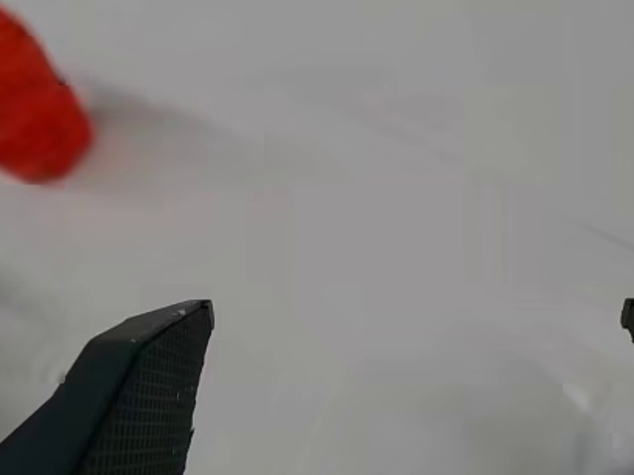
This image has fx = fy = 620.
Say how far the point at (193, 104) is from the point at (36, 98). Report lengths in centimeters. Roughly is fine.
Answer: My estimate is 9 cm.
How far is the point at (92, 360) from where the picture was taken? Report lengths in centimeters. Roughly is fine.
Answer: Around 7 cm.
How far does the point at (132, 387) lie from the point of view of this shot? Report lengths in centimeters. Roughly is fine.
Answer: Close to 7 cm.
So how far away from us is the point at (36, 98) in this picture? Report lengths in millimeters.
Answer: Roughly 360 mm.
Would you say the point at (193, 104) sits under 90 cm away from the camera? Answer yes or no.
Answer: yes
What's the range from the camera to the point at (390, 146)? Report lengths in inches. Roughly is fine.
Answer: 13 in, roughly.
